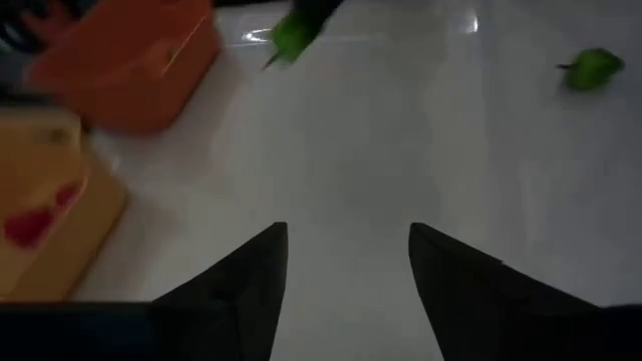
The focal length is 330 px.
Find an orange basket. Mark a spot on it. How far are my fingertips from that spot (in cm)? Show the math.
Where the fingertips would meet: at (353, 240), depth ≈ 11.0 cm
Orange basket: at (123, 51), depth ≈ 43.1 cm
Ahead = object depth - fingertip depth = 43.1 - 11.0 = 32.1 cm
Right of the fingertips ≈ -27.8 cm
Down from the fingertips ≈ -19.6 cm
Total distance = √(ahead² + right² + down²) = √(32.1² + (-27.8)² + (-19.6)²) = 46.8 cm
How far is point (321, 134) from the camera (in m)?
0.31
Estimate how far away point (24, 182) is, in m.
0.32
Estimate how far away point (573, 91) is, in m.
0.27
